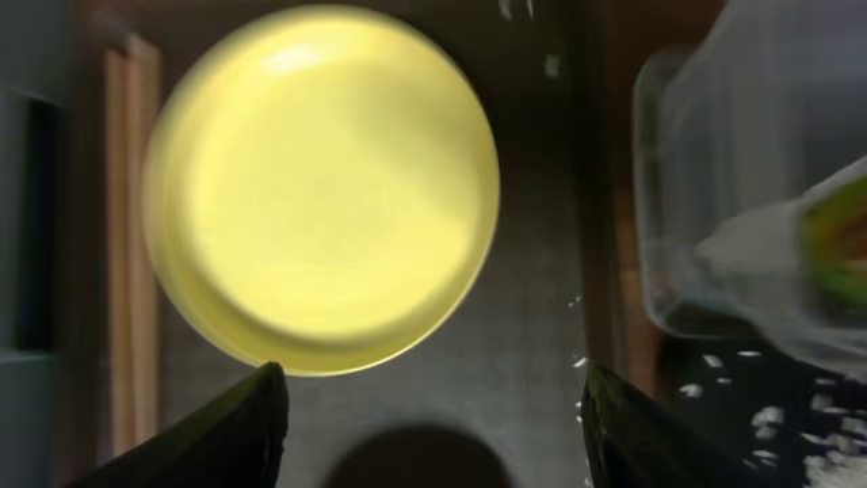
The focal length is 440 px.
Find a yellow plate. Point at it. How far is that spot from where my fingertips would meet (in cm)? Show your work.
Where the fingertips would meet: at (428, 403), depth ≈ 9.5 cm
Yellow plate: at (323, 189), depth ≈ 24.0 cm
Forward = object depth − fingertip depth = 24.0 − 9.5 = 14.5 cm
Right of the fingertips ≈ -5.8 cm
Down from the fingertips ≈ -6.4 cm
Straight-line distance = √(forward² + right² + down²) = √(14.5² + (-5.8)² + (-6.4)²) = 16.9 cm
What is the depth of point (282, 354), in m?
0.230
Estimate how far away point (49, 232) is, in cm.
25.8
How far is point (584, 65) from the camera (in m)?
0.227
